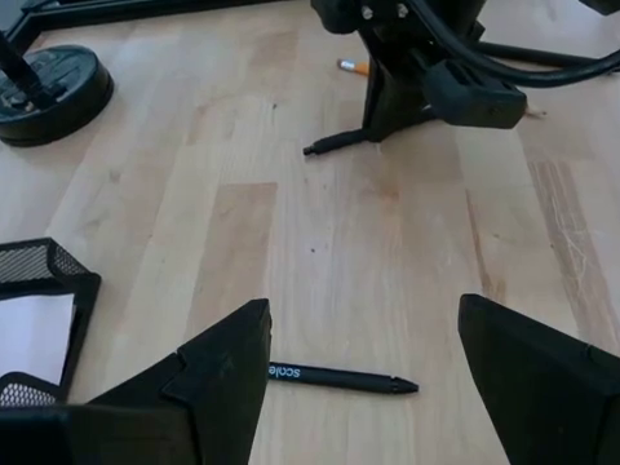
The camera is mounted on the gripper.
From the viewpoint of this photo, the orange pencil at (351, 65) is 39.8 centimetres away.
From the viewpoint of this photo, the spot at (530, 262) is 25.5 centimetres away.
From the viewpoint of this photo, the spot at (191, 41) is 47.4 centimetres away.
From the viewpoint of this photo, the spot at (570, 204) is 27.3 centimetres away.
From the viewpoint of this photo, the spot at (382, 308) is 25.5 centimetres away.
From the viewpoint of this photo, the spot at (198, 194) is 33.8 centimetres away.
